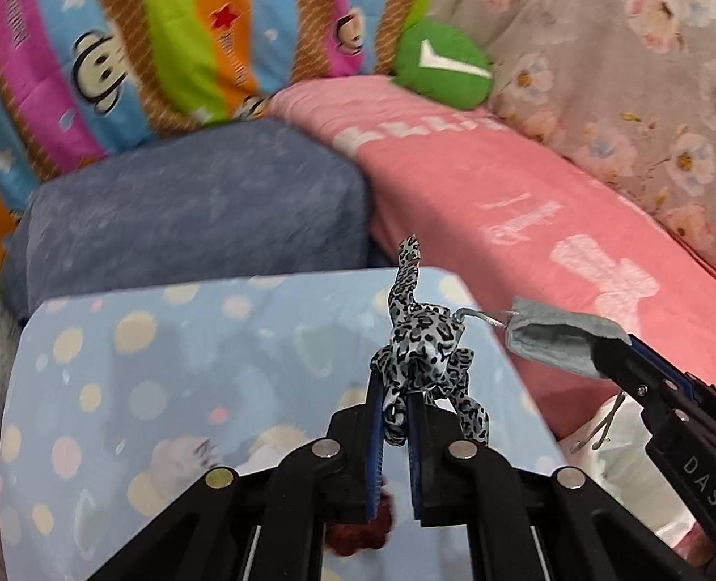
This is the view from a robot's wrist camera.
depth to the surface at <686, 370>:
15 in.
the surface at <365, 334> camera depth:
16 in.
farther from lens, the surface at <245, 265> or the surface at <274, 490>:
The surface at <245, 265>.
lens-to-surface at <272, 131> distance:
32 in.
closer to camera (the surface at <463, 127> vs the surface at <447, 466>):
The surface at <447, 466>.
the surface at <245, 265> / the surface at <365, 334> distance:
12 in.
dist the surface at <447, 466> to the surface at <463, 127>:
39 in.
